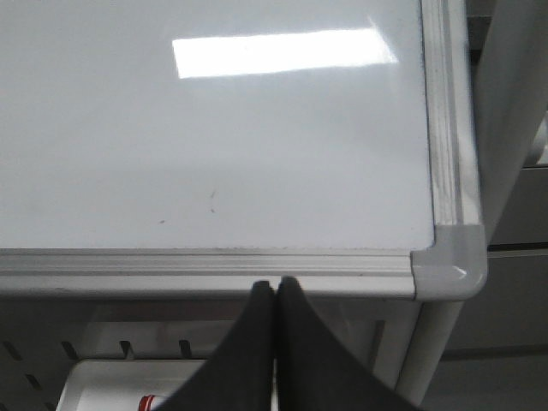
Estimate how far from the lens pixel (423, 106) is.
The camera is 0.194m from pixel (423, 106).

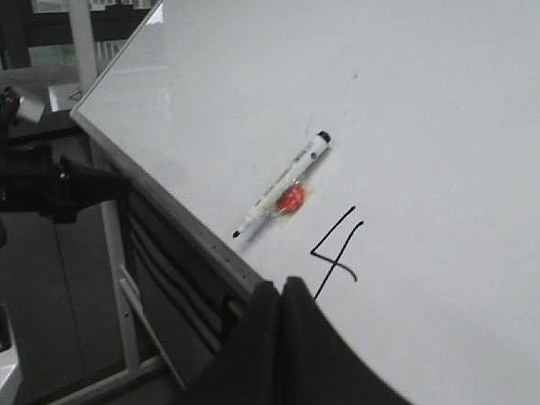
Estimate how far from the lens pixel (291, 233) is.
The camera is 0.417m from pixel (291, 233).

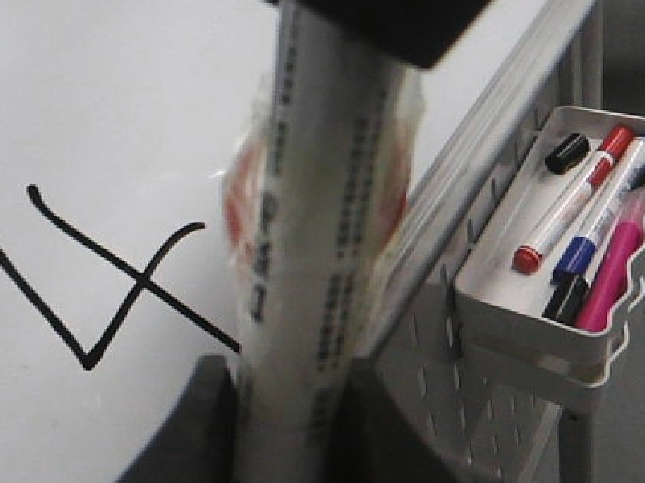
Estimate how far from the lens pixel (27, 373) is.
The camera is 0.188m from pixel (27, 373).

